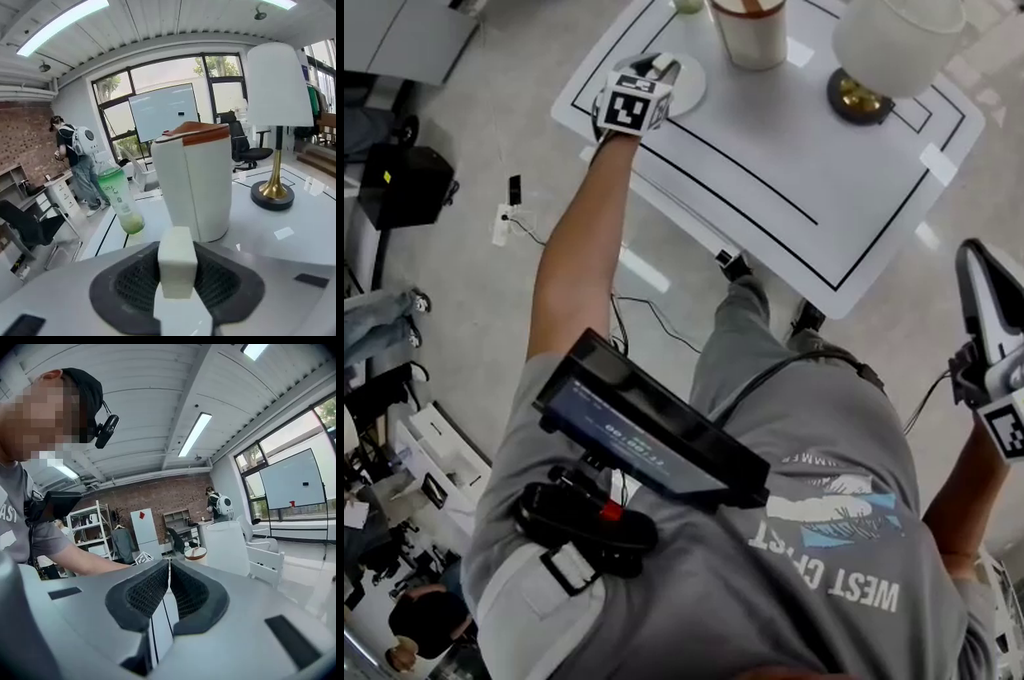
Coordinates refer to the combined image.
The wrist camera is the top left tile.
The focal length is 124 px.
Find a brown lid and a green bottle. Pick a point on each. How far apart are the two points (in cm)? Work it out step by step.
Brown lid: at (206, 136), depth: about 16.0 cm
Green bottle: at (121, 199), depth: about 27.5 cm
Difference across the image: about 19.2 cm
Depth difference = 27.5 - 16.0 = 11.5 cm
Distance = sqrt(difference across the image^2 + depth difference^2) = sqrt(19.2^2 + 11.5^2) = 22.4 cm
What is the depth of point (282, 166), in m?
0.460
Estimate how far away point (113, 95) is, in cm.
243.5
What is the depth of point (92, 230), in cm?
157.2
